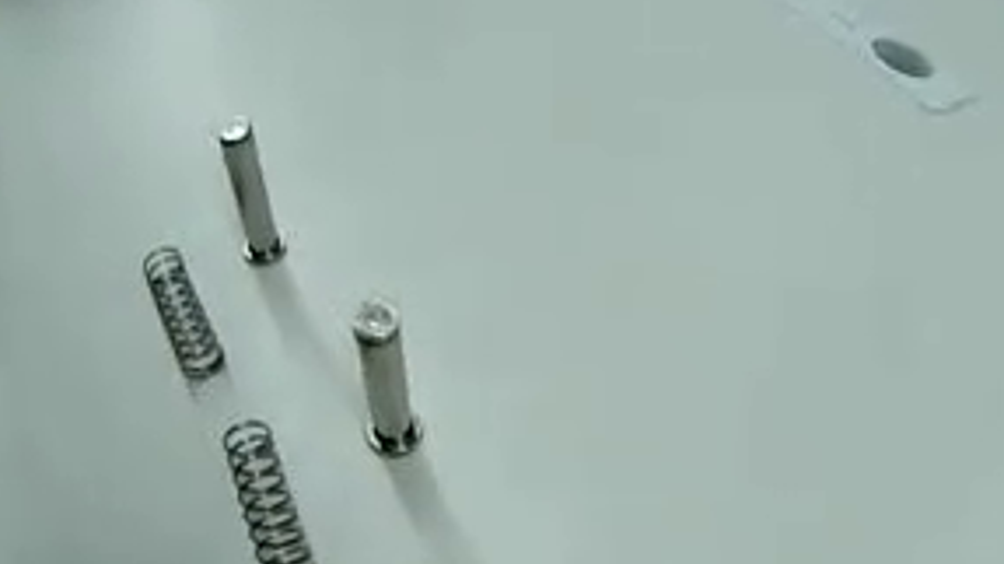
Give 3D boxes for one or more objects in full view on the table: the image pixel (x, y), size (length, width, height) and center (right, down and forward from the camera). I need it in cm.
1. silver metal cylinder: [393, 425]; [1.4, 1.3, 5.8]; [-3.0, 2.9, 19.9] cm
2. silver metal cylinder: [264, 243]; [1.3, 1.0, 5.7]; [-8.6, -2.6, 24.3] cm

